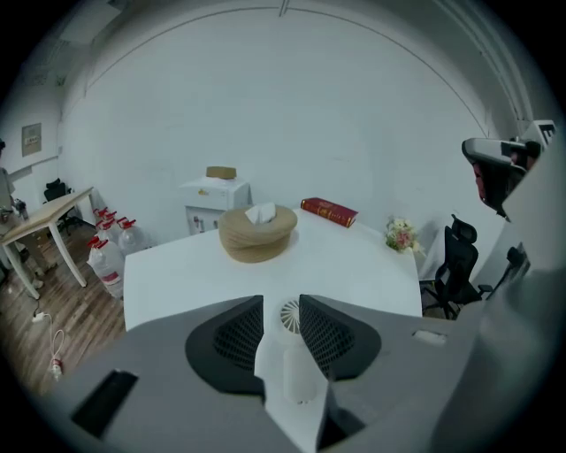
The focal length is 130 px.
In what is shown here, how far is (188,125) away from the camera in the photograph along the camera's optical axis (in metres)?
0.649

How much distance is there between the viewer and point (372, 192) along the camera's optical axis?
834mm

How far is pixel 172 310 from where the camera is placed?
0.584ft

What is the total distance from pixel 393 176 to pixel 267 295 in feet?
3.601

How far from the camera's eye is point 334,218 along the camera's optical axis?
2.051 ft

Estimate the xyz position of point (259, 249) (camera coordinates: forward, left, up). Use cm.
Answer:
(31.3, 5.7, -5.3)

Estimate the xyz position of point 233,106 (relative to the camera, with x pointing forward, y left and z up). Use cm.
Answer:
(61.5, 30.3, 73.2)

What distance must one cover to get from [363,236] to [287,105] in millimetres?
820

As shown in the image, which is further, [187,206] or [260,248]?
[187,206]

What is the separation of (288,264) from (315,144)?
0.729 metres

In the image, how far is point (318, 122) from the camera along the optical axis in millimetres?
656

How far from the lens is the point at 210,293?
0.231 m

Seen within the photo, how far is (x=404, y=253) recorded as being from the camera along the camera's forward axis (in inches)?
17.95

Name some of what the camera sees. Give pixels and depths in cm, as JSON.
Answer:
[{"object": "fan", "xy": [290, 315], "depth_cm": 21.8}]

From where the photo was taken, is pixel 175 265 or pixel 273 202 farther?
pixel 273 202

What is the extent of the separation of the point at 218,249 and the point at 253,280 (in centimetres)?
14.2

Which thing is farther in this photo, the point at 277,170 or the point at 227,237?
the point at 277,170

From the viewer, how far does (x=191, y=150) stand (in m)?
0.733
